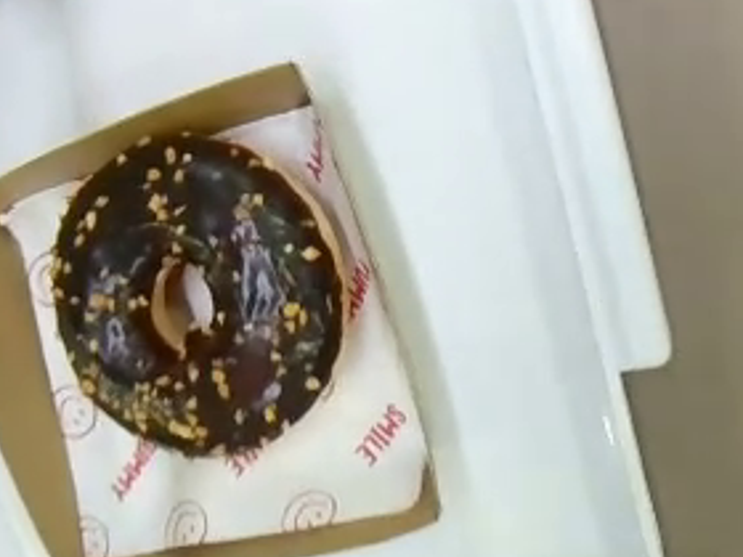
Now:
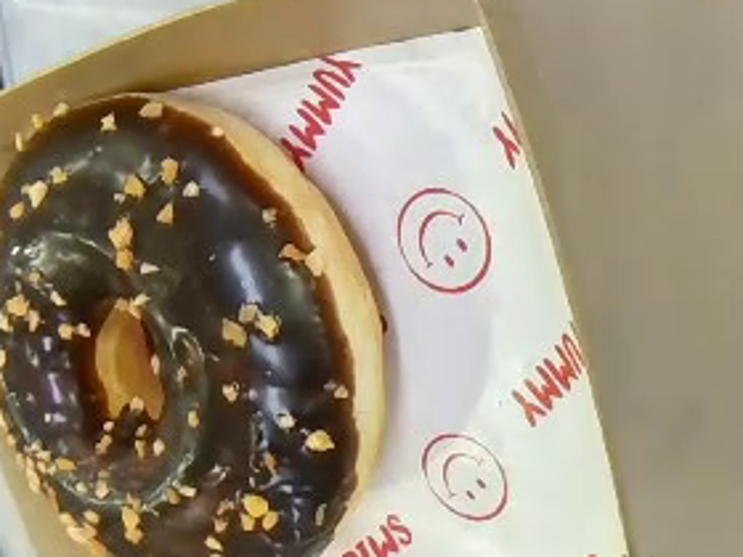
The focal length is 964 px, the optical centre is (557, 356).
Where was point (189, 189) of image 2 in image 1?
moved
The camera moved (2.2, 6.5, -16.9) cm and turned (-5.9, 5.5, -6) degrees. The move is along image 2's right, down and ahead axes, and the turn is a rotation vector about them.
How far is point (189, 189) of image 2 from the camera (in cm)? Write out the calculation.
Match in image 1: it moved, so can't triangulate
Depth by eye ≈ 14.1 cm
